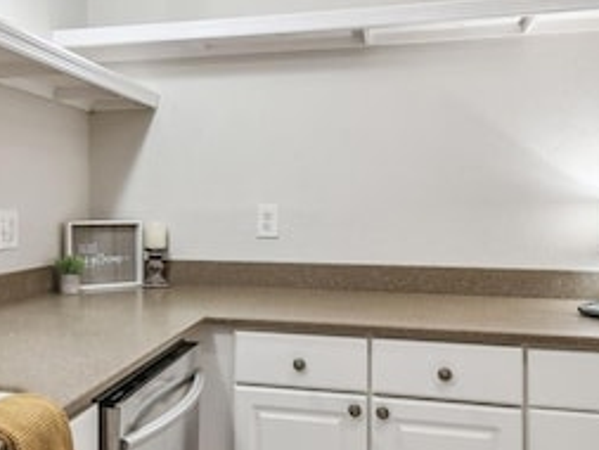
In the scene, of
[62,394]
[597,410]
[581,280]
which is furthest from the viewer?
[581,280]

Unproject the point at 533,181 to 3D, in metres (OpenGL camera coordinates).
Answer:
(0.76, 0.15, -2.32)

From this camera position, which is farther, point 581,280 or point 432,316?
point 581,280

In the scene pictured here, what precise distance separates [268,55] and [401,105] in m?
0.52

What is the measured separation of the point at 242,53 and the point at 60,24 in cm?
69

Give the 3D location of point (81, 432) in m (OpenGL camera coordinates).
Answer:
(-0.39, -0.36, -1.10)

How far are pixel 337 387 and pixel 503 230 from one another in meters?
0.90

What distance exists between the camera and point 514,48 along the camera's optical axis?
90.8 inches

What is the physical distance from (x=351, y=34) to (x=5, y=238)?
1.30m

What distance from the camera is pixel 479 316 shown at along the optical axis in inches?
76.0

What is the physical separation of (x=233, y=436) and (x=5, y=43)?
3.96ft

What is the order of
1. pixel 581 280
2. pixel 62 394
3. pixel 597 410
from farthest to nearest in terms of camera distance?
pixel 581 280 → pixel 597 410 → pixel 62 394

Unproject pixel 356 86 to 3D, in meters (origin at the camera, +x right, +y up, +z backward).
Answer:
(0.19, 0.51, -2.37)

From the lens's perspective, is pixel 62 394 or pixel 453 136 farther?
pixel 453 136

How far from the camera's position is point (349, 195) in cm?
238

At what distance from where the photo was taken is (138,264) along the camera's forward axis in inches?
94.3

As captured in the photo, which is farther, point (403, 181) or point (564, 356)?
point (403, 181)

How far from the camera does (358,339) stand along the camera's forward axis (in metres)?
1.79

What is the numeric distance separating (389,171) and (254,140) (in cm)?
50

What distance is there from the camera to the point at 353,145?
7.81ft

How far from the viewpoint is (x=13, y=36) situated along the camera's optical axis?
1402 mm

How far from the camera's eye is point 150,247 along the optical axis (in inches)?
95.5

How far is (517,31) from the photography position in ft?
7.30
